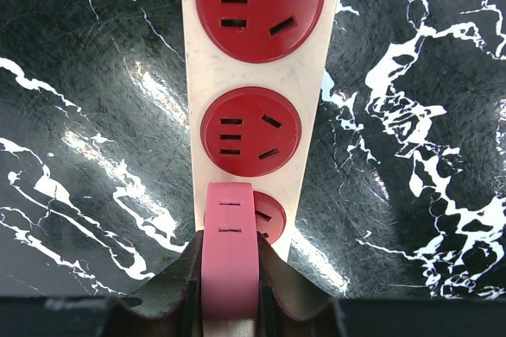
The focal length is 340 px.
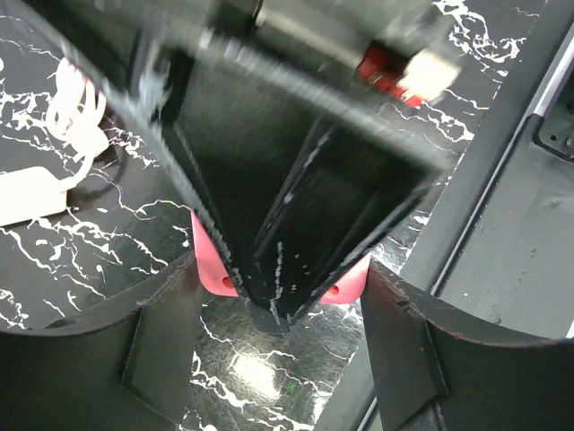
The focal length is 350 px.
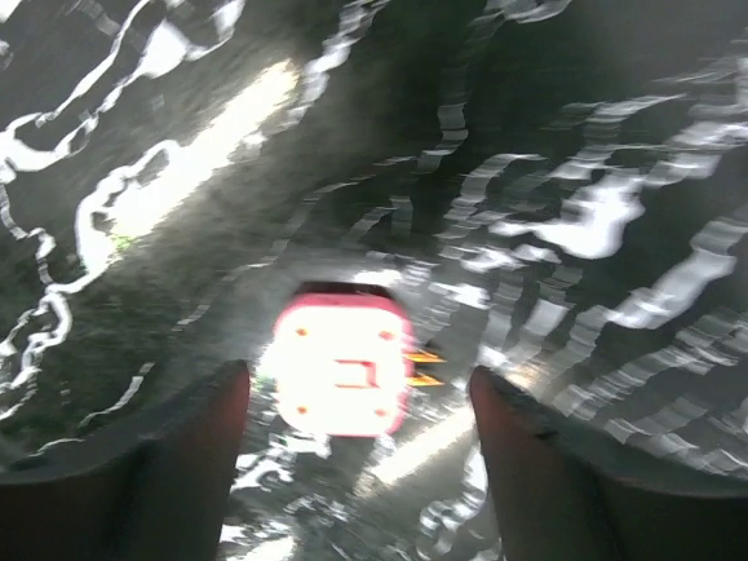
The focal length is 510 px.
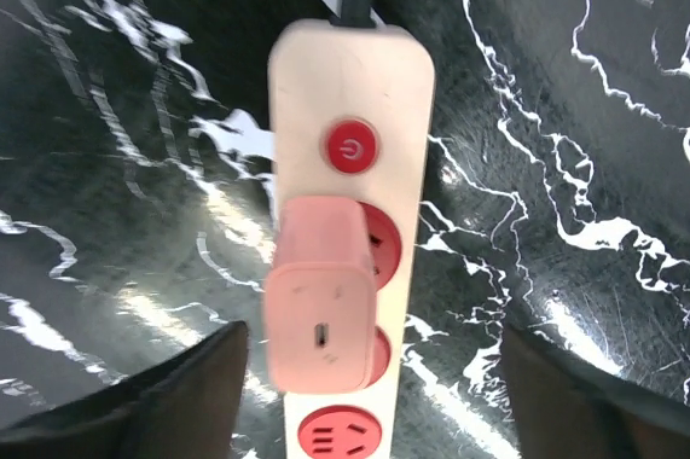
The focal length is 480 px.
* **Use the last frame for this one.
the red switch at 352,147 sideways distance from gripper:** 0.6 centimeters left
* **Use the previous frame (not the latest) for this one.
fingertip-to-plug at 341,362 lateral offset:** 1.0 centimeters left
